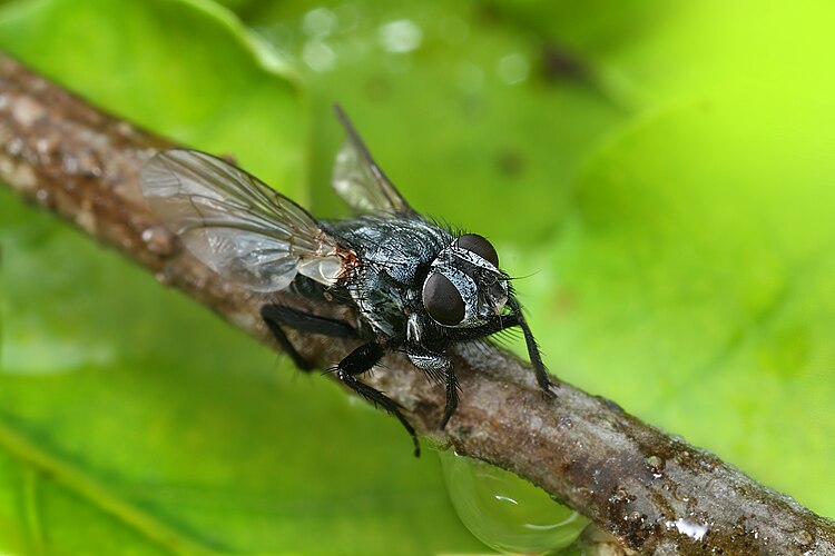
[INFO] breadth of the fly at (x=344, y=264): 0.2 inches
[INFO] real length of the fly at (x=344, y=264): 0.5 inches
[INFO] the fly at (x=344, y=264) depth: 1.4 inches
